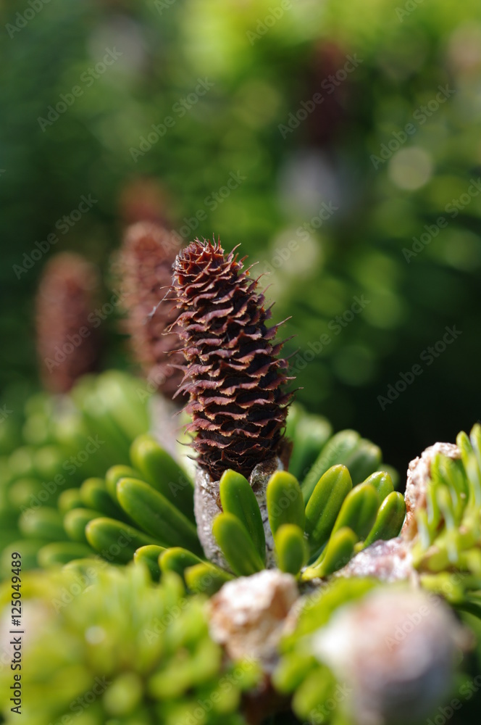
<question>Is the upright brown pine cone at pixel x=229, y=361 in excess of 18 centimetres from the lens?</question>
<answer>no</answer>
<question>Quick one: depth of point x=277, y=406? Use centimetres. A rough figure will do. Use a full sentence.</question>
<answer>Along the camera's viewing axis, point x=277, y=406 is 11 centimetres out.</answer>
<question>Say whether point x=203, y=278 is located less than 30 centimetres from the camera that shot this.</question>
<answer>yes</answer>
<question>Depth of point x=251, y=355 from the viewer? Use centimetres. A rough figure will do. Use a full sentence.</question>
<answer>The camera is separated from point x=251, y=355 by 11 centimetres.</answer>
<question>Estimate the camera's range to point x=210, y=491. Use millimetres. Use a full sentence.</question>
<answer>Point x=210, y=491 lies at roughly 112 millimetres from the camera.</answer>
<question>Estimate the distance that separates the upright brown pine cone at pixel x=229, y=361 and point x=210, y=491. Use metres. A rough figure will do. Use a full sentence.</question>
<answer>As the crow flies, the upright brown pine cone at pixel x=229, y=361 to point x=210, y=491 is 0.02 metres.</answer>
